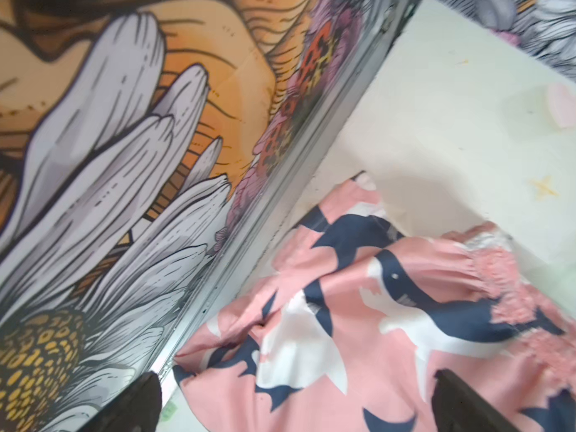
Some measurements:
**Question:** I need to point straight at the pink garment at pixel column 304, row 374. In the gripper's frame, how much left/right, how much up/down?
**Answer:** right by 0.5 centimeters; down by 6.8 centimeters

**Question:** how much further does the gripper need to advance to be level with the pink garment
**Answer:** 5.8 centimeters

